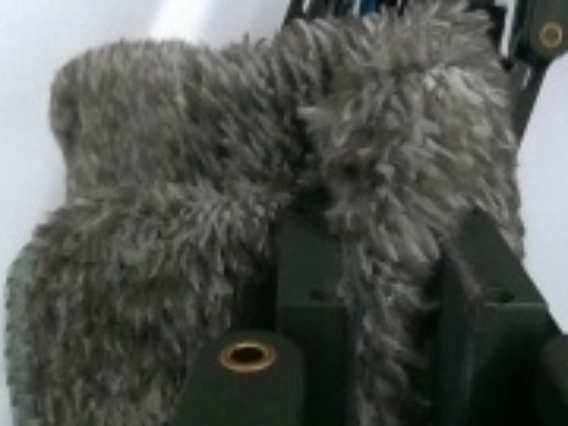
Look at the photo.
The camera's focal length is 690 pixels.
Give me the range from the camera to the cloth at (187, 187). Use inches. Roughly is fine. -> 4in
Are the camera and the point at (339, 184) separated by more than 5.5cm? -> yes
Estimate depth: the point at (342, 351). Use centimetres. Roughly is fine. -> 8cm
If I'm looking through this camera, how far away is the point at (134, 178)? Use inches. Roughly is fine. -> 5in
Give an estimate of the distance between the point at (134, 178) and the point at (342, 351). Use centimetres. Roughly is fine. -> 6cm
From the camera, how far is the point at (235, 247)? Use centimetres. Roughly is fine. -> 10cm
